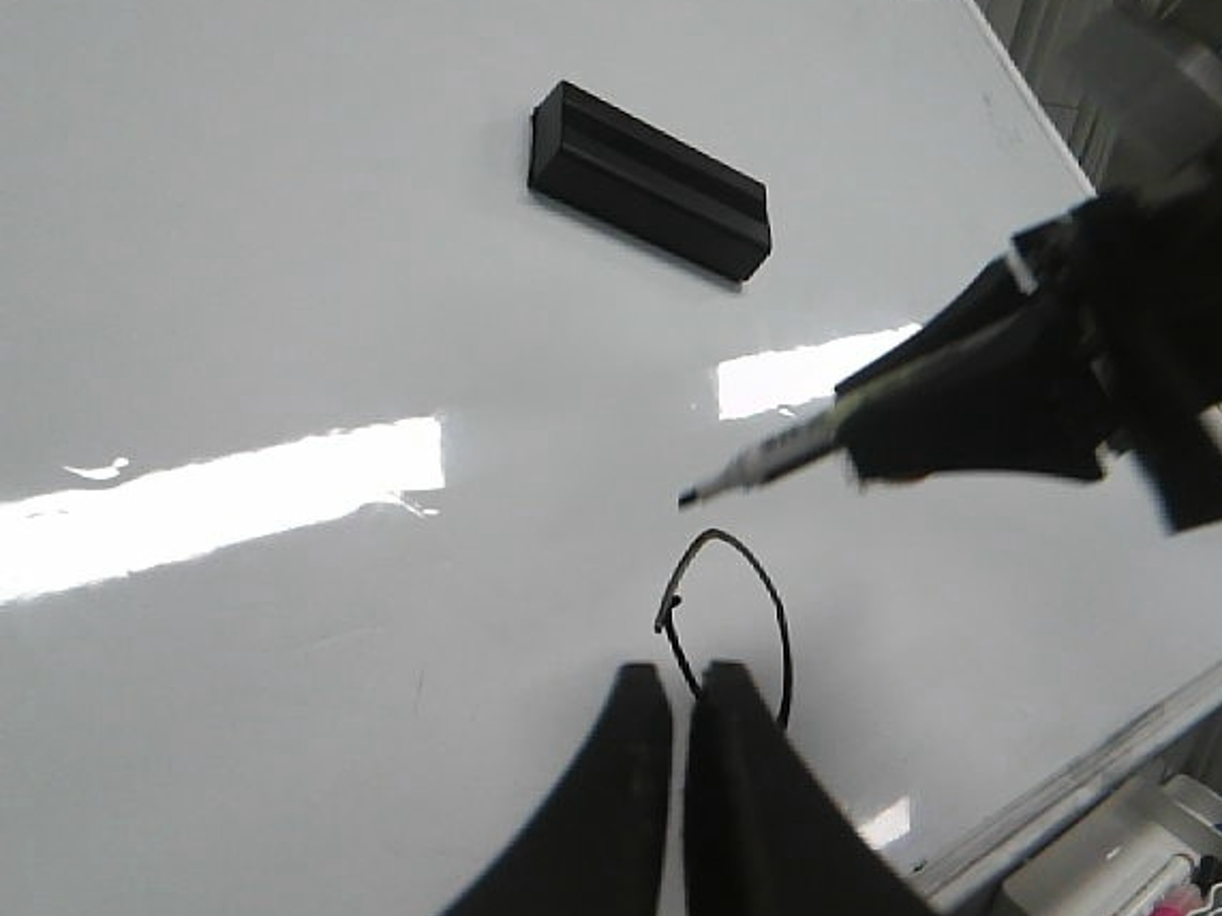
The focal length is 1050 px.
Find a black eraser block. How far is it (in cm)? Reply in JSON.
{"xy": [649, 176], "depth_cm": 48.2}
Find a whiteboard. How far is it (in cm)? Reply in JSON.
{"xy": [257, 289], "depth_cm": 36.1}
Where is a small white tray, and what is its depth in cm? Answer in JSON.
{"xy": [1133, 897], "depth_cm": 65.8}
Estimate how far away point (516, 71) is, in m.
0.503
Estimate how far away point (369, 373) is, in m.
0.371
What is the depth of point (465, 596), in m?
0.349
